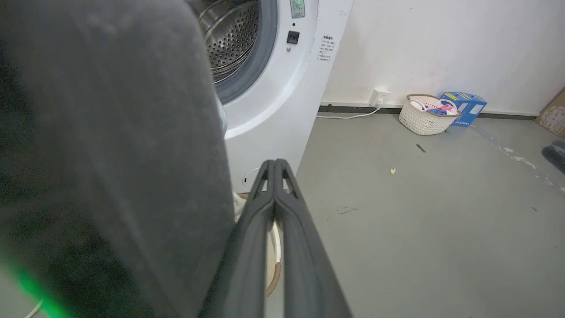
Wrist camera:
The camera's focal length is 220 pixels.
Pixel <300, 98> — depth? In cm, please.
48.3 centimetres.
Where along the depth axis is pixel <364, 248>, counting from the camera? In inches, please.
25.1 inches.
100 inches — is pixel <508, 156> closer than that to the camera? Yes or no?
Yes.
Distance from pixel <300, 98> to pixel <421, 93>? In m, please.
1.198 metres.
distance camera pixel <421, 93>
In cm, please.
131.4 centimetres.
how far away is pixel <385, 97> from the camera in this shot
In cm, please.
123.2 centimetres.
